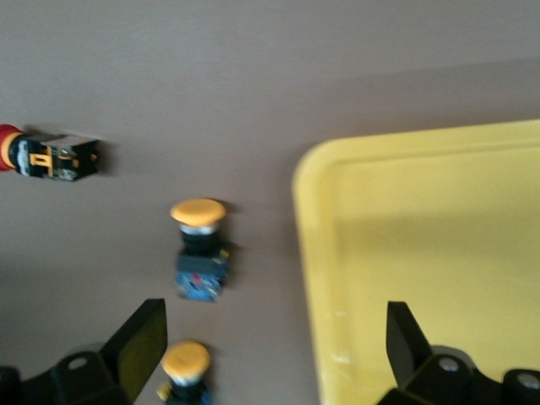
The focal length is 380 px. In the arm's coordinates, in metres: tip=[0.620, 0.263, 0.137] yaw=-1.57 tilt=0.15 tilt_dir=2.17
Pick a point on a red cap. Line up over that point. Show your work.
Red cap: at (4, 147)
Where the gripper would land: (309, 225)
Offset right in the image ≈ -0.230 m
Offset up in the image ≈ 0.057 m
Image right, in the arm's axes = (cos(yaw), sin(yaw)) = (cos(-1.57), sin(-1.57)) = (0.001, -1.000)
Image up, in the arm's axes = (-sin(yaw), cos(yaw)) = (1.000, 0.001)
Move = offset right × image right + offset up × image up = -0.230 × (0.001, -1.000) + 0.057 × (1.000, 0.001) = (0.057, 0.230) m
Goal = tip + move = (0.620, 0.263) + (0.057, 0.230) = (0.677, 0.493) m
Length of the move = √(0.057² + 0.230²) = 0.237 m
Lined up already (within 0.02 m)? 0.237 ≥ 0.02, so no
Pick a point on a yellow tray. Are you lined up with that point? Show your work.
Yellow tray: at (459, 232)
Where the gripper would land: (309, 225)
Offset right in the image ≈ 0.113 m
Offset up in the image ≈ -0.012 m
Image right, in the arm's axes = (cos(yaw), sin(yaw)) = (cos(-1.57), sin(-1.57)) = (0.001, -1.000)
Image up, in the arm's axes = (-sin(yaw), cos(yaw)) = (1.000, 0.001)
Move = offset right × image right + offset up × image up = 0.113 × (0.001, -1.000) + (-0.012) × (1.000, 0.001) = (-0.012, -0.113) m
Goal = tip + move = (0.620, 0.263) + (-0.012, -0.113) = (0.608, 0.150) m
Length of the move = √((-0.012)² + (-0.113)²) = 0.114 m
Lined up (within 0.02 m)? 0.114 ≥ 0.02, so no
